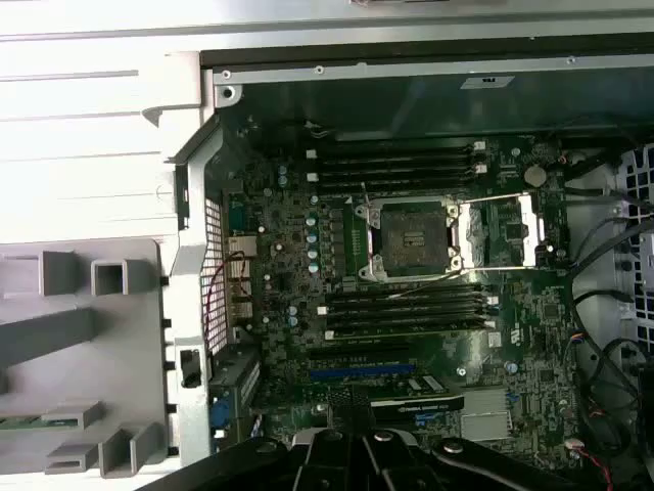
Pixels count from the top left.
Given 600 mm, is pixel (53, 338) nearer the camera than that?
Yes
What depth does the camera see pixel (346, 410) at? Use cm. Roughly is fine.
Maybe 14 cm.
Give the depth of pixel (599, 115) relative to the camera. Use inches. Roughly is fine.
Its depth is about 13 in.
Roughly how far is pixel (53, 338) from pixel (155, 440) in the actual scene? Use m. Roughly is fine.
Looks like 0.13 m.
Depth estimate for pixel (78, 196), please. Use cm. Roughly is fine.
38 cm, roughly.
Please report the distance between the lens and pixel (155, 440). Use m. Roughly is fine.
That's 0.37 m.
